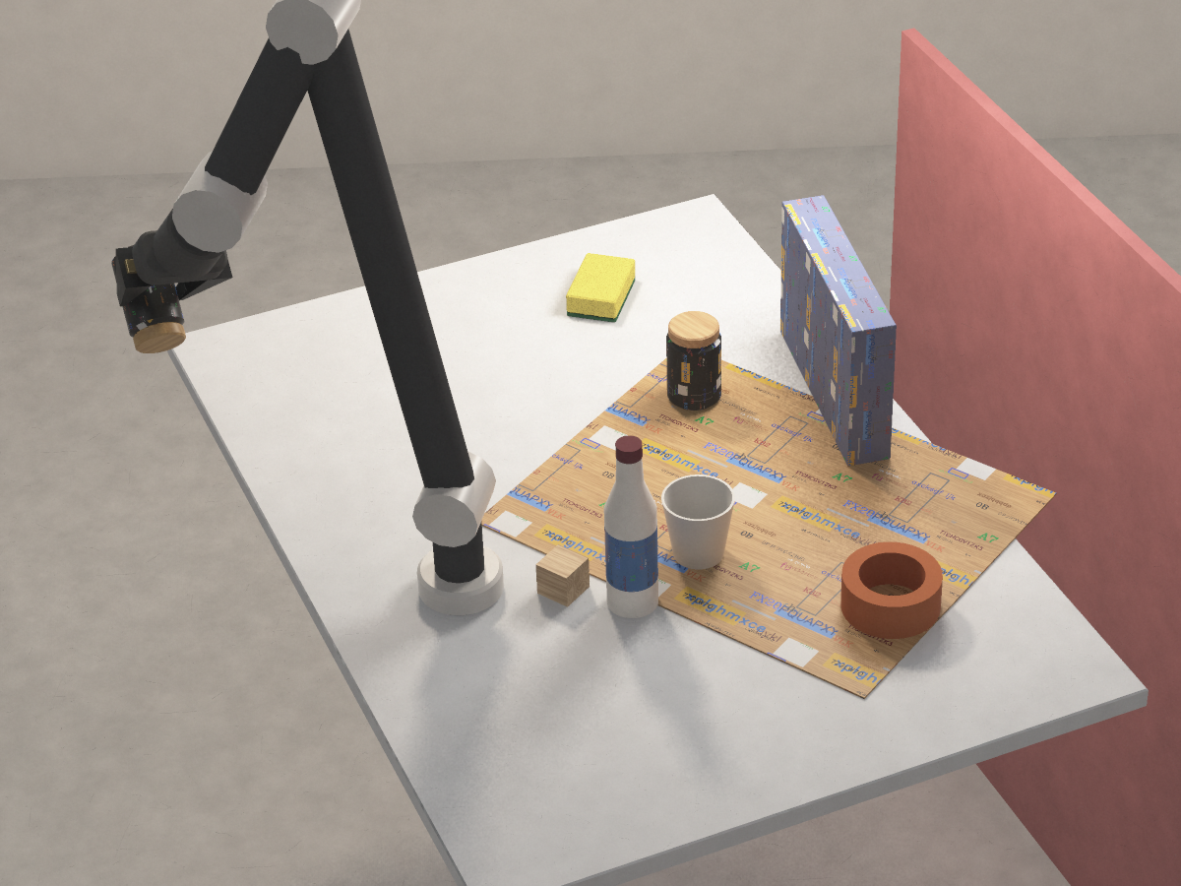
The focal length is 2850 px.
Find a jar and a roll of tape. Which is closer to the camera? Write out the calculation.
Jar: at (694, 360), depth ≈ 353.7 cm
Roll of tape: at (891, 608), depth ≈ 321.5 cm
Depths: 321.5 < 353.7
Answer: roll of tape
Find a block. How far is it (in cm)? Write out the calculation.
Position in the image: (562, 575)
Opposite edges: (537, 564), (589, 587)
Size in pixels = √((589 − 537)² + (587 − 564)²) = 57 px
True size ≈ 6.9 cm
Distance = focal length × true size / size in pixels = 2850 × 6.9 / 57 = 345.0 cm
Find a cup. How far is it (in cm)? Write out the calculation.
Position in the image: (698, 519)
Opposite edges: (698, 474), (698, 568)
Size in pixels = 568 − 474 = 94 px
True size ≈ 11.0 cm
Distance = focal length × true size / size in pixels = 2850 × 11.0 / 94 = 333.5 cm
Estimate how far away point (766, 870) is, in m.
4.257
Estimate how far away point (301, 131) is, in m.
5.790
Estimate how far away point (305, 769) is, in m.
4.456
